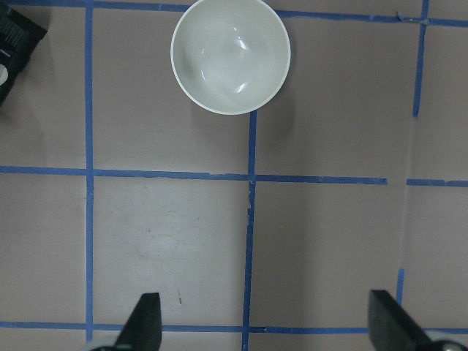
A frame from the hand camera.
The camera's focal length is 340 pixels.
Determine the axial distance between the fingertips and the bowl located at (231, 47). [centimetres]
Close to 35.1 centimetres.
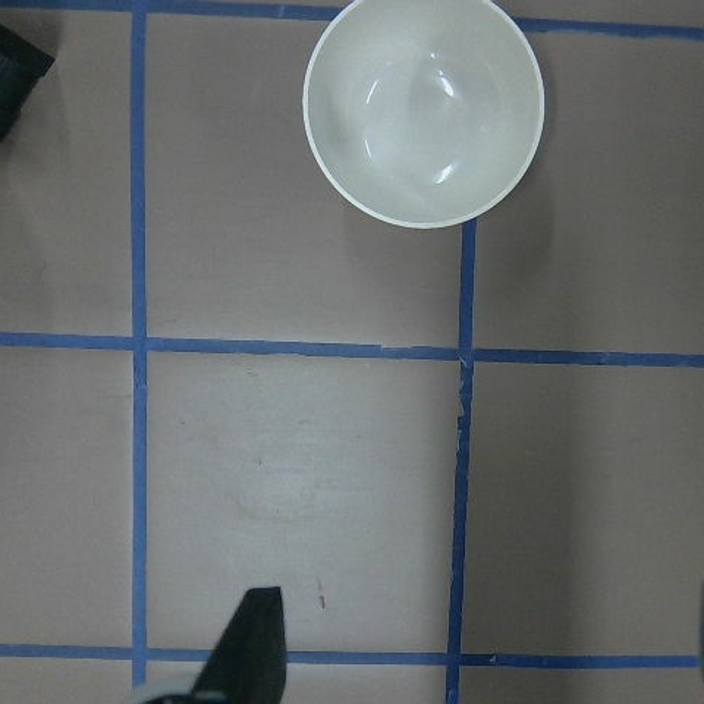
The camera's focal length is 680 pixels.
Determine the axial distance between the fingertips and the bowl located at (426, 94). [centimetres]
Close to 35.0 centimetres.
